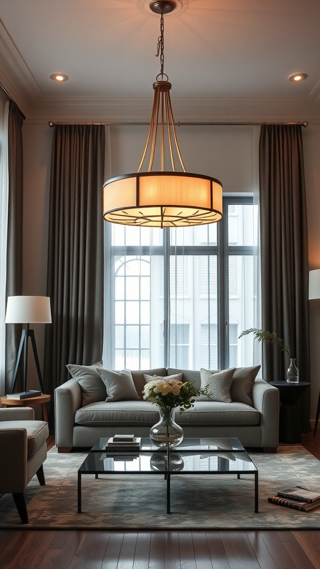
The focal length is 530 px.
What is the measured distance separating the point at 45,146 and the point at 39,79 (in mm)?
782

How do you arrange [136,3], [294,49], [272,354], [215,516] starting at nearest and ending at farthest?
[215,516] → [136,3] → [294,49] → [272,354]

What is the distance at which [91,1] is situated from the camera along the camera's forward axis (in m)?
3.85

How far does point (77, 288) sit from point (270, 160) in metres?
2.48

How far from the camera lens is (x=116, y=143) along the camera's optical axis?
5793mm

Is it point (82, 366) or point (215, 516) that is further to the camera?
point (82, 366)

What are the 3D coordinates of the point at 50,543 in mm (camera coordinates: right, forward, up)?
(-576, 2799, -1369)

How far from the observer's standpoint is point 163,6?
3832 millimetres

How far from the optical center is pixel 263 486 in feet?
12.1

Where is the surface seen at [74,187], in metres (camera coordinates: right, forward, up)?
(-0.91, 5.64, 1.03)

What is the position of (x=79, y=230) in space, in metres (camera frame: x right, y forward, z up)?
(-0.85, 5.60, 0.57)

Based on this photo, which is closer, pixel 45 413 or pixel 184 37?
pixel 184 37

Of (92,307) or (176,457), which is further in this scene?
(92,307)

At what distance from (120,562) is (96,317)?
314 cm

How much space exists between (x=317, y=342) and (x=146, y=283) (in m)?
1.95

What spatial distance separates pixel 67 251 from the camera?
5.57 metres

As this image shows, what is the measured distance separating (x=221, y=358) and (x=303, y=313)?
3.23 feet

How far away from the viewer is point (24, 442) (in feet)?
10.1

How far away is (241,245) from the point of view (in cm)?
588

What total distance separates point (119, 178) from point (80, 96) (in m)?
3.07

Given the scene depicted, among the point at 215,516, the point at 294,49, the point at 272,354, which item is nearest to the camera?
the point at 215,516

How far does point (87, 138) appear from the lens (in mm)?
5699

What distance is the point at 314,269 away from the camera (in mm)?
5512
